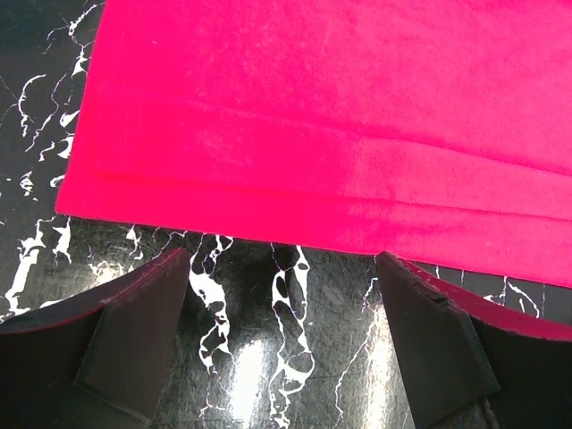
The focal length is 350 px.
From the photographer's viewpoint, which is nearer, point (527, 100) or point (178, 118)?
point (178, 118)

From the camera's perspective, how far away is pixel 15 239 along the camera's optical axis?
192 mm

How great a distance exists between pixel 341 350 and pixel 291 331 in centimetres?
3.8

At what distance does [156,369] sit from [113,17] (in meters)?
0.220

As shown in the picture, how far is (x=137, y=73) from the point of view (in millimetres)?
220

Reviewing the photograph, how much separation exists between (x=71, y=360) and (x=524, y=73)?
39.0 cm

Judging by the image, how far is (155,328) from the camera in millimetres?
113

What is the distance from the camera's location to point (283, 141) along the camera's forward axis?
23.9 cm

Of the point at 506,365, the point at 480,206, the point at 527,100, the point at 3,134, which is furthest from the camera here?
the point at 527,100

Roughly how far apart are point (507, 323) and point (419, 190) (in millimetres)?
199

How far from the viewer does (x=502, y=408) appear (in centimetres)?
6.7

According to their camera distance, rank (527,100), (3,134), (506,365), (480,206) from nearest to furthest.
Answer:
(506,365)
(3,134)
(480,206)
(527,100)

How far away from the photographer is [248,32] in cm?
24.5

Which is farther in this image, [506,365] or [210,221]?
[210,221]

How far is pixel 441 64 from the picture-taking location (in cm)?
28.9

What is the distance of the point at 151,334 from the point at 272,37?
22.0 centimetres

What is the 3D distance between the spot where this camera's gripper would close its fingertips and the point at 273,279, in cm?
8.1

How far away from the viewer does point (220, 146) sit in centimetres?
22.7

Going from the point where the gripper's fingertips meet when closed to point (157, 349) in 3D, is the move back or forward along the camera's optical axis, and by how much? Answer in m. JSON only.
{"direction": "back", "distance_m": 0.034}

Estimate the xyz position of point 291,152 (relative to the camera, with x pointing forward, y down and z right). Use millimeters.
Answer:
(240, -45, 3)

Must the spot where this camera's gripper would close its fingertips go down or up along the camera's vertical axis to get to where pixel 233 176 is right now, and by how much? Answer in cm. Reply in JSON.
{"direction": "up", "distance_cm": 4.6}

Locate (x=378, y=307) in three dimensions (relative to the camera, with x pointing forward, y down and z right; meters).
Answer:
(0.244, 0.063, 0.064)

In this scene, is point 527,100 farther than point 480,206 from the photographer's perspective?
Yes

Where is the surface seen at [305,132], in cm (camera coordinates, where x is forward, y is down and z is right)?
(24.5, -6.0, 1.3)

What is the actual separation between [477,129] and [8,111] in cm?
33.4

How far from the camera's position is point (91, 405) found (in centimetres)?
7.7

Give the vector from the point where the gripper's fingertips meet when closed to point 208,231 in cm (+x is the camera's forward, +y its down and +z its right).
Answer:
(6.8, -1.0, -4.7)
